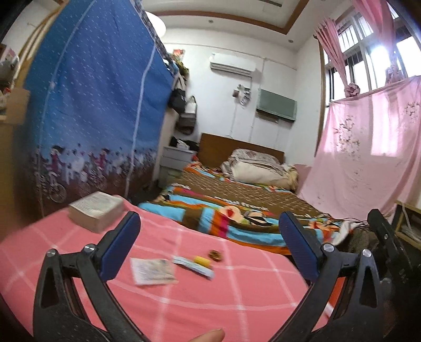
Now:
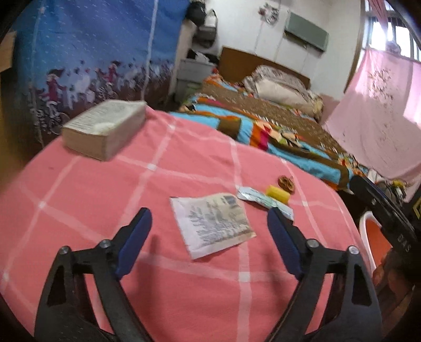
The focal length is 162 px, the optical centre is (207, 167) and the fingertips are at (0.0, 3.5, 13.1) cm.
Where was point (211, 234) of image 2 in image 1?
[148, 276]
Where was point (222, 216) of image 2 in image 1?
[157, 269]
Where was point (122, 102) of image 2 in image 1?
[108, 195]
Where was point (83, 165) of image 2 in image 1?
[82, 232]
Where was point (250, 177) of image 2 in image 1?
[185, 251]
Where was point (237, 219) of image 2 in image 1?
[166, 271]
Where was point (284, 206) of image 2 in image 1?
[203, 268]
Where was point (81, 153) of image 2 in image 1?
[81, 225]
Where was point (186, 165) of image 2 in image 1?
[143, 242]
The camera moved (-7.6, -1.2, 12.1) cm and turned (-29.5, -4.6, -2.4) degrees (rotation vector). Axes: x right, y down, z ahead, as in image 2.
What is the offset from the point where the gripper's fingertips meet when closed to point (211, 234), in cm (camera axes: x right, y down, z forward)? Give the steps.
Match in image 1: (148, 276)
Lens distortion: too large to triangulate
Depth by eye ≈ 12.2 cm
Right of the camera ≈ 0.3 cm
Down from the camera ≈ 5.3 cm
From the fingertips = (right, down, depth) - fingertips = (0.3, 5.3, 12.2) - (0.0, 3.5, 13.1) = (0.3, 1.8, -0.9) cm
Between the fingers? maybe
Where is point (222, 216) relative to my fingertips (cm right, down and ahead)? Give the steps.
Match in image 1: (157, 269)
Lens distortion: too large to triangulate
Depth by eye ≈ 13.7 cm
Right of the camera ≈ 1.3 cm
Down from the camera ≈ 4.3 cm
From the fingertips = (right, down, depth) - fingertips = (1.3, 4.3, 13.7) - (0.0, 3.5, 13.1) = (1.3, 0.8, 0.6) cm
Between the fingers? yes
